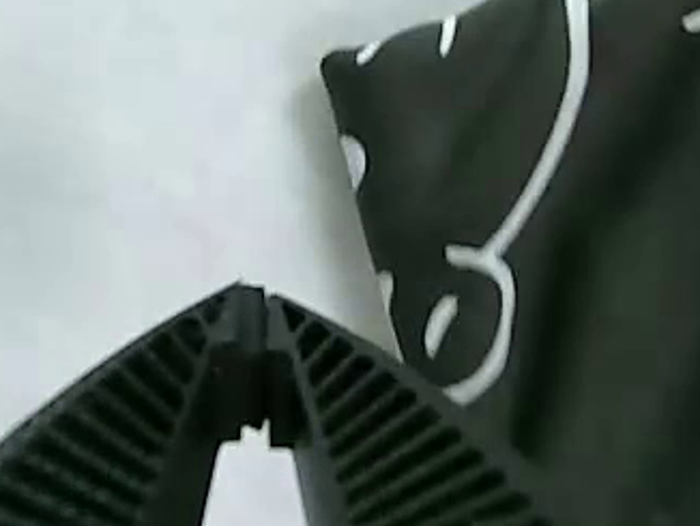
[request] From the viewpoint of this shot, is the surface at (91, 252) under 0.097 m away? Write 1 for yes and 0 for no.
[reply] 0
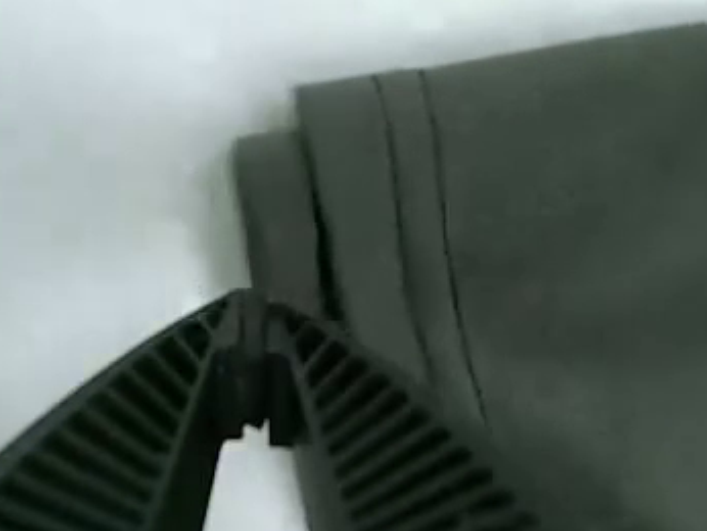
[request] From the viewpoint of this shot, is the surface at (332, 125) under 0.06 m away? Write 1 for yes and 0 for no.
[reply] 0
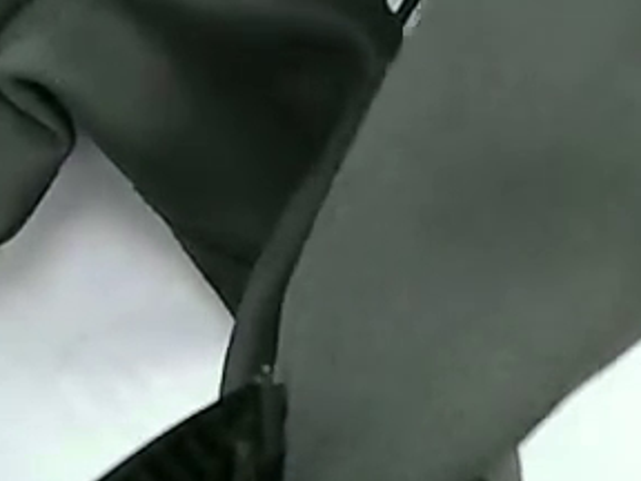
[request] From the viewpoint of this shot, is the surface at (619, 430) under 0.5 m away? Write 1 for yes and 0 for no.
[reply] 1
